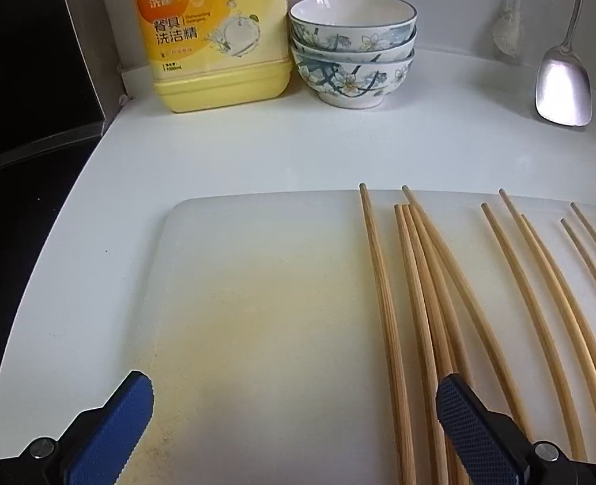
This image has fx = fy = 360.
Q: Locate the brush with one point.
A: No brush in this image
Q: Which one is closer to the lens, point (x=142, y=303) or point (x=210, y=452), in this image?
A: Point (x=210, y=452)
Q: Is point (x=368, y=156) nearer the camera than point (x=554, y=373), or is it the reverse?
A: Point (x=554, y=373)
Q: Where in the image do you see a white cutting board, and how far from the camera (in centimeters)?
A: (x=272, y=328), 16.2cm
